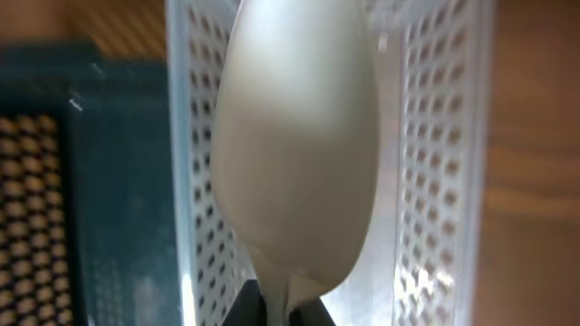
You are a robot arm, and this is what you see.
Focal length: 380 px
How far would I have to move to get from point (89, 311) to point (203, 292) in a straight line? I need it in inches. 5.8 inches.
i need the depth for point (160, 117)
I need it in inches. 9.7 inches.
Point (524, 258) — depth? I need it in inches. 9.7 inches.
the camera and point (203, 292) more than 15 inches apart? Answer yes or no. No.
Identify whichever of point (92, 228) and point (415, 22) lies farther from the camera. Point (92, 228).
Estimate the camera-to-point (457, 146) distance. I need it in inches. 9.2 inches.
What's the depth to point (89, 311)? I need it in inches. 10.5 inches.
